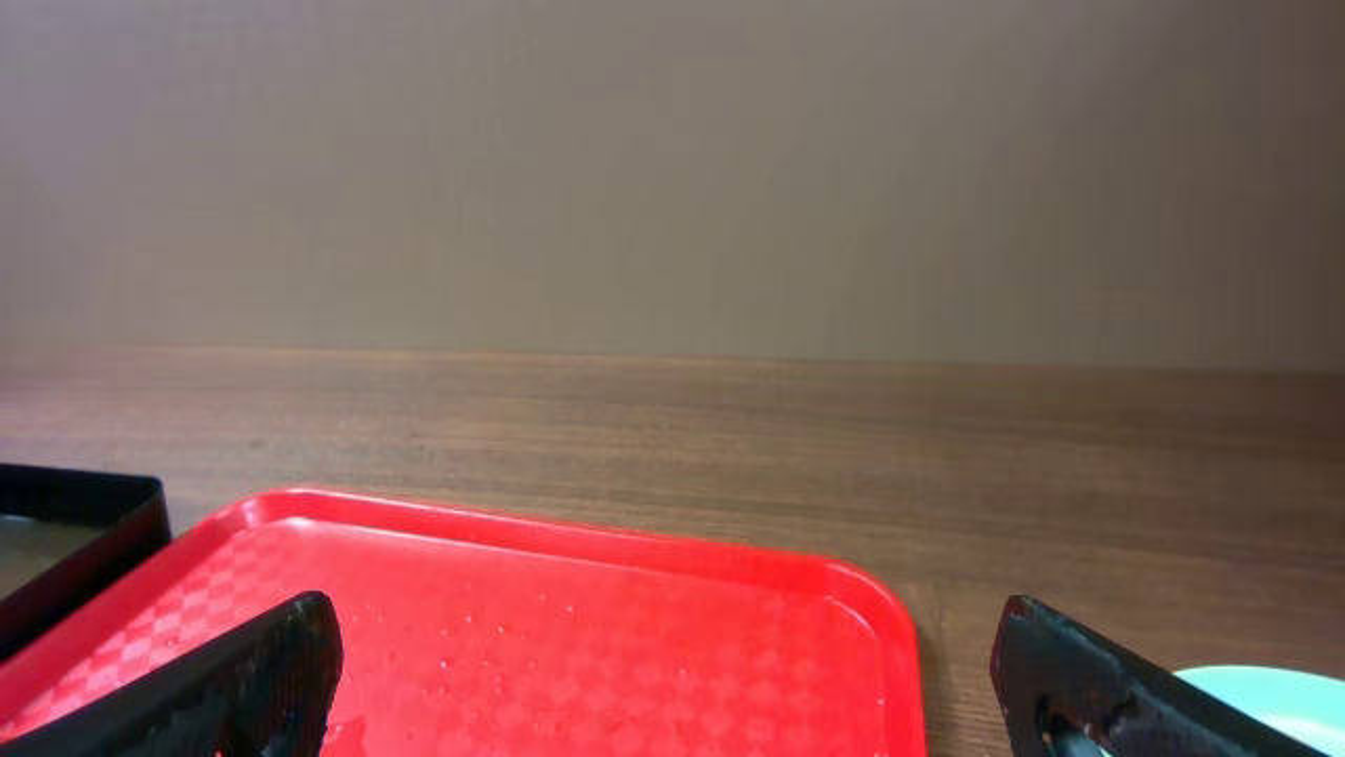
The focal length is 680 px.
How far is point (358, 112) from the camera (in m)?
0.588
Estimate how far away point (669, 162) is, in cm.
56.6
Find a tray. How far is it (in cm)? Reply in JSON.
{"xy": [549, 638], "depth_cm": 33.3}
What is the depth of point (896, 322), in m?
0.596
